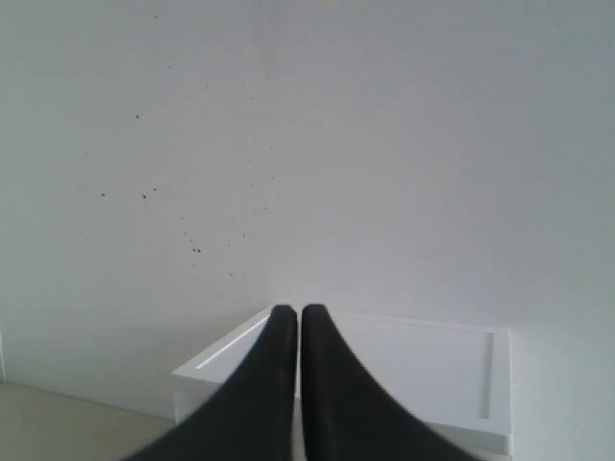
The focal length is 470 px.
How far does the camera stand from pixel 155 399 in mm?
912

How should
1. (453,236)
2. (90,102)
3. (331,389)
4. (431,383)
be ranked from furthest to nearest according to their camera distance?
(90,102)
(453,236)
(431,383)
(331,389)

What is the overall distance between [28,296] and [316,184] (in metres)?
0.713

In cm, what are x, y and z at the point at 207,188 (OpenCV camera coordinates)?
(-16.7, -3.8, 80.0)

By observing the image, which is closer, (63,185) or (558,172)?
(558,172)

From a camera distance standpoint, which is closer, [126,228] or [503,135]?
[503,135]

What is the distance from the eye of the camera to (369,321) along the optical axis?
69.3 centimetres

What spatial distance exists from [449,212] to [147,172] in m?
0.522

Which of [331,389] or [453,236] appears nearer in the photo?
[331,389]

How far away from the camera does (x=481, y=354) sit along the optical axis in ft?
1.860

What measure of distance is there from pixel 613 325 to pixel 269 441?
66.0 cm

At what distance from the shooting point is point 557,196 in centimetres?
59.5

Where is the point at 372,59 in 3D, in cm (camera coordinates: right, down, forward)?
(9.2, -21.2, 66.1)

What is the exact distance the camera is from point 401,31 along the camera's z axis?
641mm

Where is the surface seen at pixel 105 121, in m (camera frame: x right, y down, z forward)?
(-0.366, -0.163, 0.869)

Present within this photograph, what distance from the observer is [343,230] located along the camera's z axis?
0.712m

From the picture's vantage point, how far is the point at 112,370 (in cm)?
94.7

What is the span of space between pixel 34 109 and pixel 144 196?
308mm

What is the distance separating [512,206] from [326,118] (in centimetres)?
28.3

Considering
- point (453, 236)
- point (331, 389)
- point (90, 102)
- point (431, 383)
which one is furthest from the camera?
point (90, 102)

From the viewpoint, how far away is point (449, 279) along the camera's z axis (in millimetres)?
661

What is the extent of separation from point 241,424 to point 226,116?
2.405 feet

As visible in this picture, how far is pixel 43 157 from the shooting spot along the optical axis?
3.095 feet
